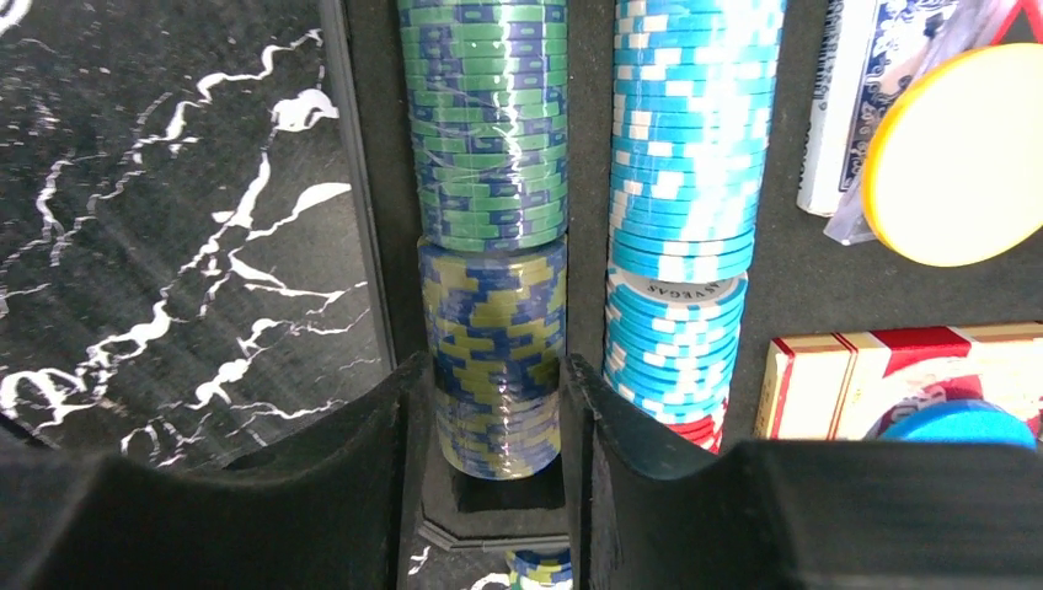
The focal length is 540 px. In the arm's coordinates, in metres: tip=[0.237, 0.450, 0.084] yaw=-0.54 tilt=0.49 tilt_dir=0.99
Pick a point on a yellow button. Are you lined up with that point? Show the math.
Yellow button: pixel (953, 159)
Where the gripper would land: (494, 363)
Error right in the picture ≈ 0.105 m
Error up in the picture ≈ 0.057 m
Picture right, in the arm's axes = (cos(yaw), sin(yaw)) = (cos(-0.54), sin(-0.54)) = (0.858, -0.514)
Picture up, in the arm's axes = (-sin(yaw), cos(yaw)) = (0.514, 0.858)
Move = error right × picture right + error up × picture up = 0.105 × (0.858, -0.514) + 0.057 × (0.514, 0.858) = (0.119, -0.005) m
New position = tip + move = (0.237, 0.450) + (0.119, -0.005) = (0.356, 0.445) m
Length of the move = √(0.119² + (-0.005)²) = 0.119 m
Lined up (within 0.02 m)? 0.119 ≥ 0.02, so no
